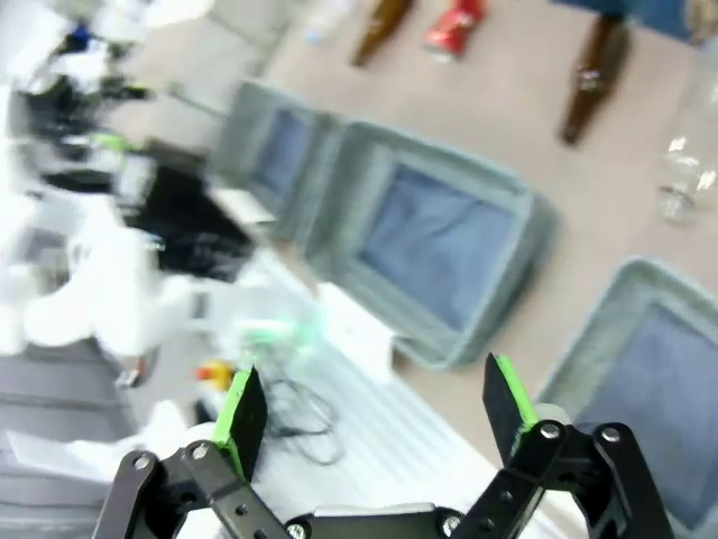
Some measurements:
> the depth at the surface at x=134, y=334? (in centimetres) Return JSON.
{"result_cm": 69.1}
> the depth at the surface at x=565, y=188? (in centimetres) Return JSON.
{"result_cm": 43.8}
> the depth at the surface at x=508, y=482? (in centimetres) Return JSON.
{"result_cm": 8.0}
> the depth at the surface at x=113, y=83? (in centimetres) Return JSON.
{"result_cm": 44.0}
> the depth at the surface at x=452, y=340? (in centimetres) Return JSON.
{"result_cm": 49.0}
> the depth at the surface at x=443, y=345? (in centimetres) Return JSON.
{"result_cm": 49.4}
